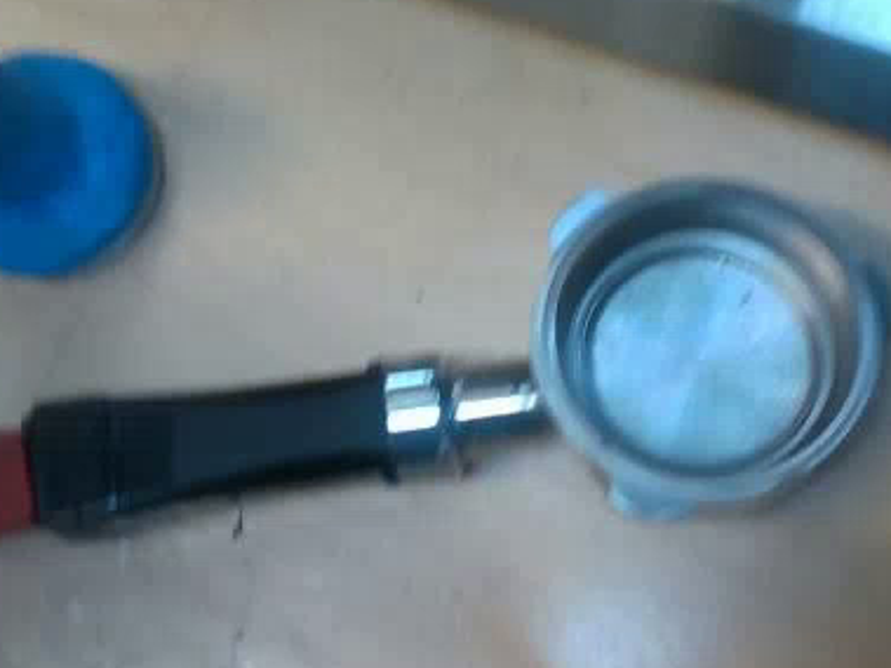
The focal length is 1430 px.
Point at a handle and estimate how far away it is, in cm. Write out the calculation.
Pixel: (106, 457)
Edges: (30, 472), (386, 433)
Span in pixels = sqrt((386 - 30)**2 + (472 - 433)**2) = 358 px
Real span ~ 6.8 cm
Distance from the camera = focal length * real span / span in pixels = 1430 * 6.8 / 358 = 27.2 cm
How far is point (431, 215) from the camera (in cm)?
30.3
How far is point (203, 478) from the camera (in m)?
0.271
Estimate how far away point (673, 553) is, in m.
0.280
